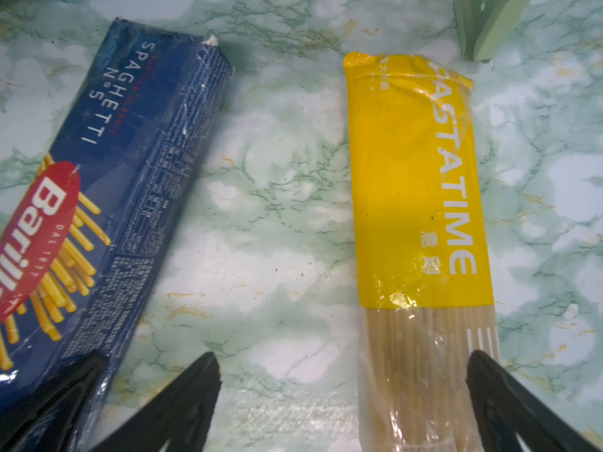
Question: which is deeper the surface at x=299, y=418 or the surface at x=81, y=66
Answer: the surface at x=81, y=66

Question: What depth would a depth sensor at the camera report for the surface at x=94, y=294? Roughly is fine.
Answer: 155 millimetres

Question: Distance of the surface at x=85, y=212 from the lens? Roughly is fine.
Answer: 157 millimetres

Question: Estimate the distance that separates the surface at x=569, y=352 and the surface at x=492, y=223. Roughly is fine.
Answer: 87 millimetres

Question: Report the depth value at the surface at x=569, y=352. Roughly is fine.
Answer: 135 millimetres

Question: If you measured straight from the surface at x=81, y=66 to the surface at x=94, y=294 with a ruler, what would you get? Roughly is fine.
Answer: 182 millimetres

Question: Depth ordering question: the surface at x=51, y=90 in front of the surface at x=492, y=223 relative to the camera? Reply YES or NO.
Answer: NO

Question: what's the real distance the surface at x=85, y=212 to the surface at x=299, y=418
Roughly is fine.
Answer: 163 millimetres

